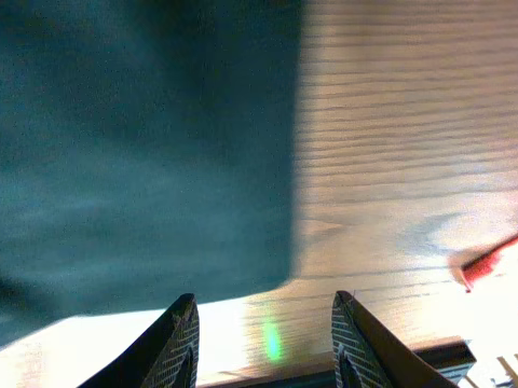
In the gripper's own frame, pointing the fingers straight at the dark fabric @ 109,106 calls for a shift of 5.9 cm to the left and 4.6 cm up.
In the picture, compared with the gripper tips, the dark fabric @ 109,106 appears higher.
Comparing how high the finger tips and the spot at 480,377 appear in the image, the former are higher.
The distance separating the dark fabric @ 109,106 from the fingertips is 9.7 cm.
